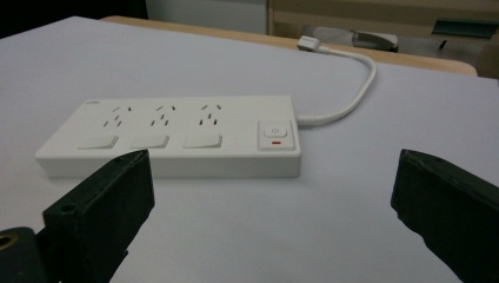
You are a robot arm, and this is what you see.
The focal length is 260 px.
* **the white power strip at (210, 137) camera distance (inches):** 8
